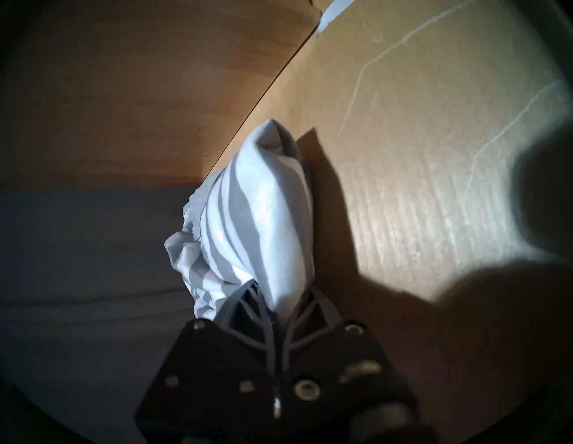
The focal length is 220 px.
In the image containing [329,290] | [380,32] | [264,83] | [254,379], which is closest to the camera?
[254,379]

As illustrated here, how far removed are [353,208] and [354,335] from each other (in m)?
0.052

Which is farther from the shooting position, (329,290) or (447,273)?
(329,290)

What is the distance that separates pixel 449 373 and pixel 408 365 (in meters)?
0.017

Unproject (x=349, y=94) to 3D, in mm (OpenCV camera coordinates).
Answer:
(30, -58, 94)

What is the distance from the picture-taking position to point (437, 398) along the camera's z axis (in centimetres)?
6.3

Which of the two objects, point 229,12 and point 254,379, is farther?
point 229,12

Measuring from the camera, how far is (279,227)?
0.089 m

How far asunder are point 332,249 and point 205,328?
69 mm

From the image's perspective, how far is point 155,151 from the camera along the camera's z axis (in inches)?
9.04

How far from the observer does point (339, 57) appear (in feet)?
0.316

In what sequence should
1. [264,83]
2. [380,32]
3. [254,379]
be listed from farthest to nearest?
1. [264,83]
2. [380,32]
3. [254,379]

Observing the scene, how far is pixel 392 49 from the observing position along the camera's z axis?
0.239ft

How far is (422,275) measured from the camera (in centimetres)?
7.2

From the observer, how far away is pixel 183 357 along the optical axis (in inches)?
2.38

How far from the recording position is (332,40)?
0.323ft

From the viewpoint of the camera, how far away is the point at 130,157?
9.12 inches

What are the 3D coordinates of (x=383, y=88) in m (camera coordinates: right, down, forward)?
(0.040, -0.052, 0.079)

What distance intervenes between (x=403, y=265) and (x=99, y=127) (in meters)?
0.240

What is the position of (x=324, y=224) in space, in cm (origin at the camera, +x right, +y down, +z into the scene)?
(2.2, 0.2, 11.5)

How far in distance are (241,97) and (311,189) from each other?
0.335 feet

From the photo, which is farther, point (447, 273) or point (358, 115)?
point (358, 115)

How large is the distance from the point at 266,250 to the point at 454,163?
0.074 meters
